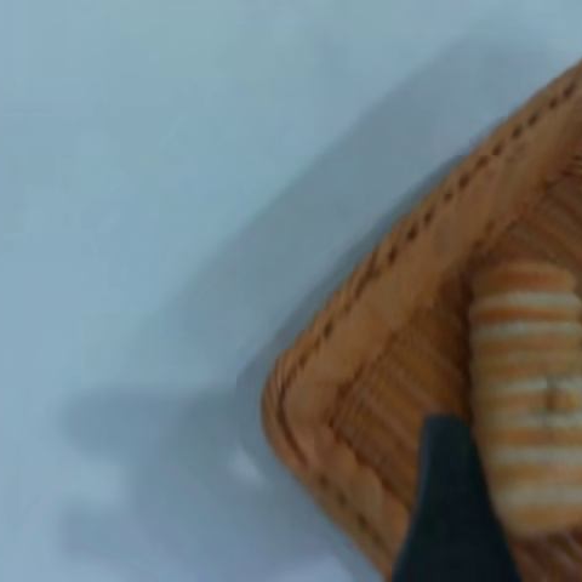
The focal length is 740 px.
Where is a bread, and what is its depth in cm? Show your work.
Location: (534, 418)
Edge pixels: (519, 262), (546, 533)
Apparent span = √((546 − 519)² + (533 − 262)²) = 272 px
True span ≈ 14.0 cm
Distance from the camera = focal length × true span / apparent span = 740 × 14.0 / 272 = 38.1 cm
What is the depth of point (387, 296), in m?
0.378
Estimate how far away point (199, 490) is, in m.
0.407
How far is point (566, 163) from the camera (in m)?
0.450
